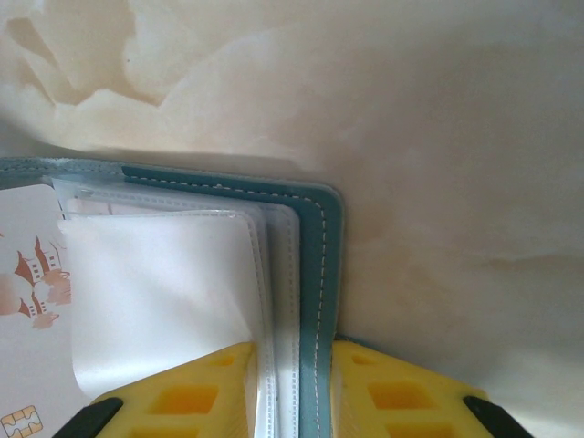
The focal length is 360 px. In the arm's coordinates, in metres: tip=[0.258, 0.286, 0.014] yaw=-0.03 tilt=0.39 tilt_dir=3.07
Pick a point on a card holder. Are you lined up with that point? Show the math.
Card holder: at (321, 274)
Spot straight below the gripper: (294, 358)
Gap right in the picture ≈ 0.006 m
Gap up in the picture ≈ 0.027 m
Picture right, in the arm's axes = (cos(yaw), sin(yaw)) = (cos(-0.03), sin(-0.03)) = (1.000, -0.030)
Picture up, in the arm's axes = (-sin(yaw), cos(yaw)) = (0.030, 1.000)
Move = gap right × picture right + gap up × picture up = 0.006 × (1.000, -0.030) + 0.027 × (0.030, 1.000) = (0.007, 0.027) m
Target = tip + move = (0.258, 0.286) + (0.007, 0.027) = (0.265, 0.313) m
Length of the move = √(0.007² + 0.027²) = 0.028 m
Lined up (within 0.02 m)? 0.028 ≥ 0.02, so no
